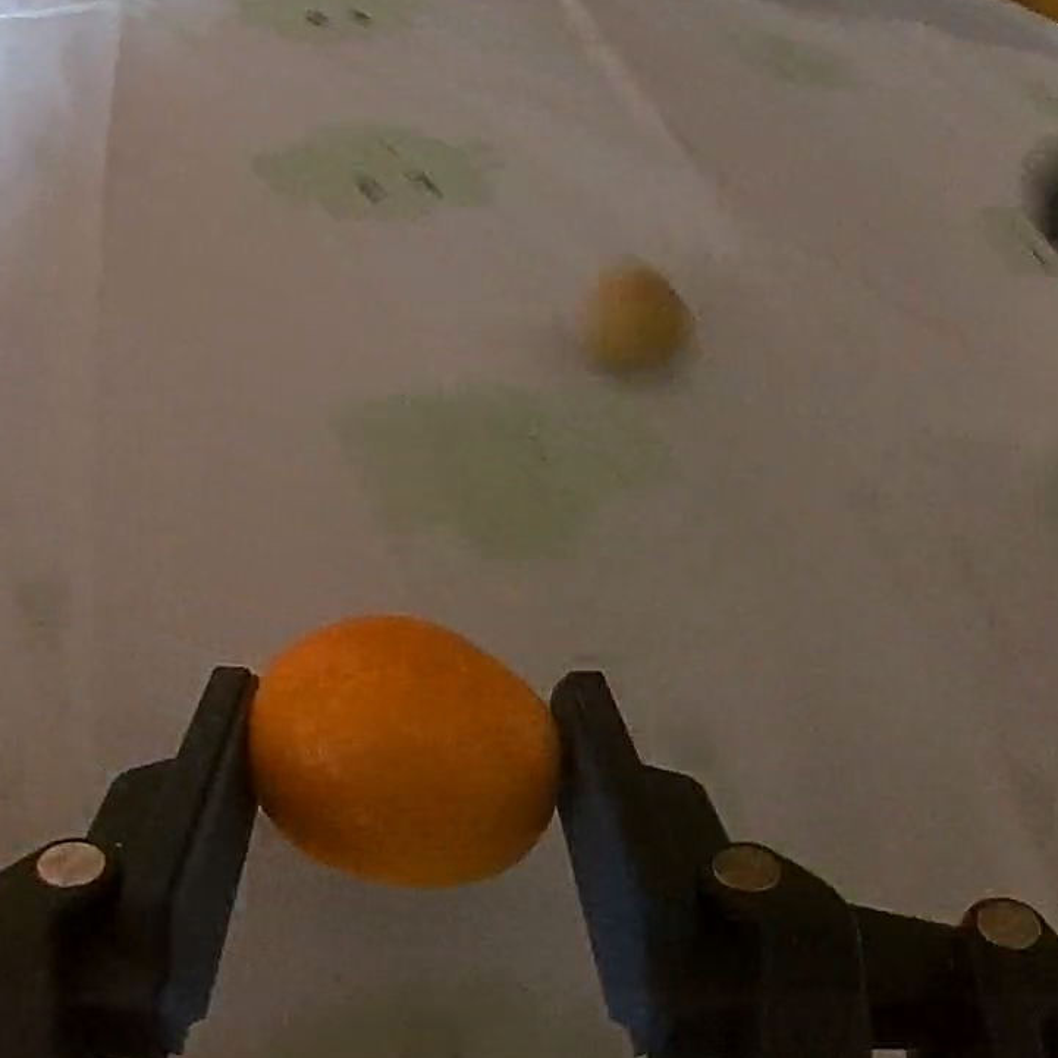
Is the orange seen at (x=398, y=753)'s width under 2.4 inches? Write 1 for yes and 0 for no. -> 1
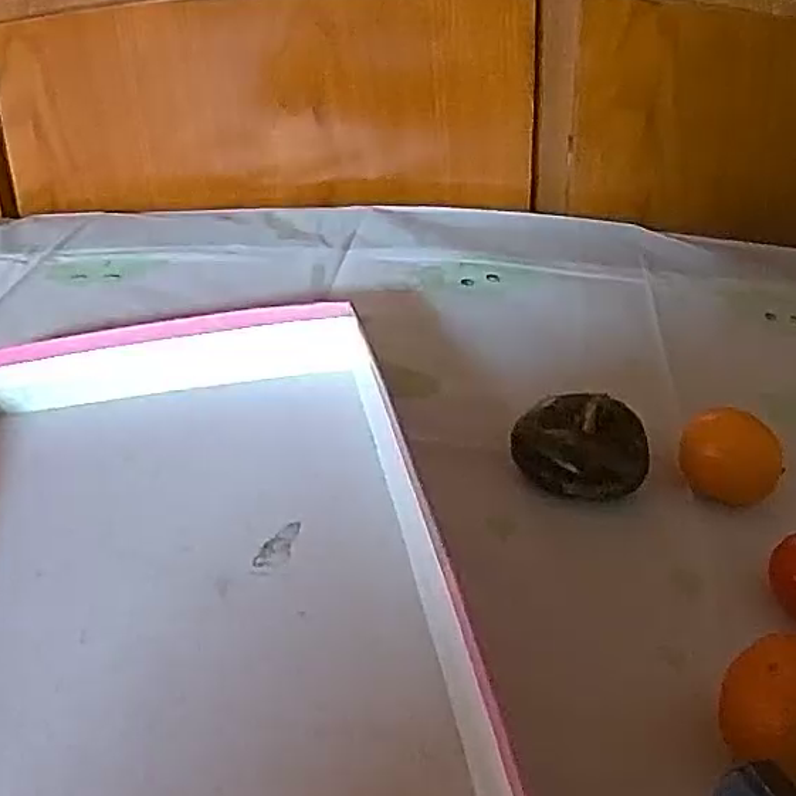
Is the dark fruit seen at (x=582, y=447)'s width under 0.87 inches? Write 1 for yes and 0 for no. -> 0
